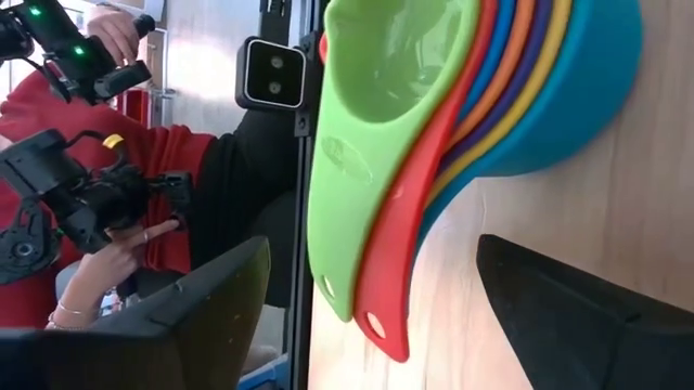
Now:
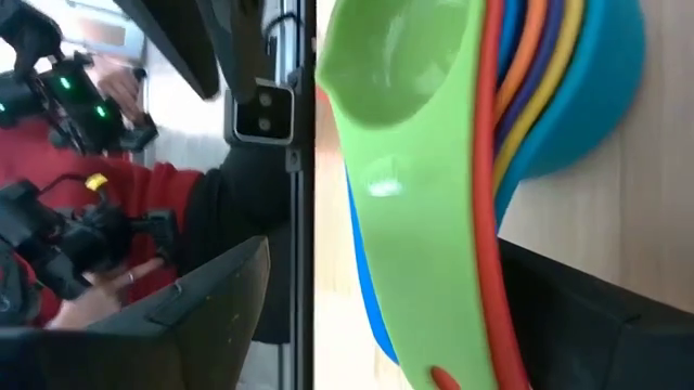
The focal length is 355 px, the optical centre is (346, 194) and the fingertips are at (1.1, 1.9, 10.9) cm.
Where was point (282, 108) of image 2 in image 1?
[293, 73]
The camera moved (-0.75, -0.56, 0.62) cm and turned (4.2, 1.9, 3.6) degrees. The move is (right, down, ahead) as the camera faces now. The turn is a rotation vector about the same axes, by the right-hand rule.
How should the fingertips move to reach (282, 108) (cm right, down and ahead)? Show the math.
In image 1: (293, 73)
Lens distortion: small
With the camera's turn undone = (293, 73) rotated by (-4.2, -1.9, -3.6) degrees = (276, 105)
Shift in x = 276 - 282 = -6 px, too small to triangulate
Estimated depth ≈ 25.0 cm
Right of the camera = (x - centre x) × depth / focal length = (282 - 346) × 25.0 / 355 = -4.5 cm
Down from the camera = (y - centre y) × depth / focal length = (108 - 194) × 25.0 / 355 = -6.1 cm
Offset = (right, down, depth) - fingertips = (-4.5, -6.1, 25.0) - (1.1, 1.9, 10.9) = (-5.6, -8.0, 14.1) cm
If I closed now, would that point be between the fingertips? no
